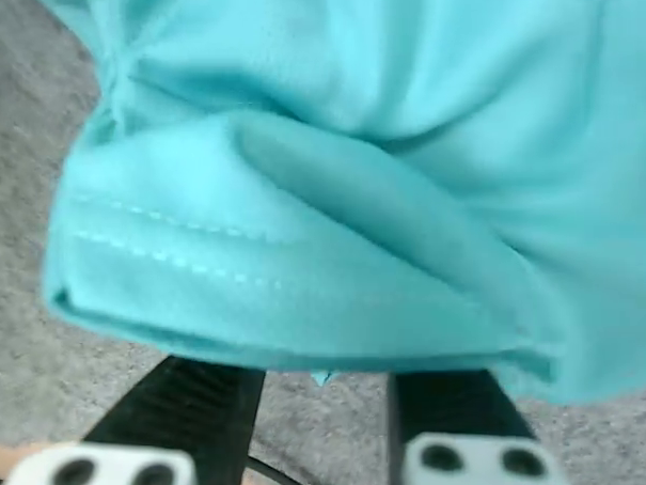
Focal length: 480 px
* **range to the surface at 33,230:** 0.133 metres.
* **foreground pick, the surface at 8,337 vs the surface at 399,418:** The surface at 399,418.
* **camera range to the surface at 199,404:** 0.090 metres.
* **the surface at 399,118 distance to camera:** 0.097 metres.
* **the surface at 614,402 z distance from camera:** 0.155 metres.
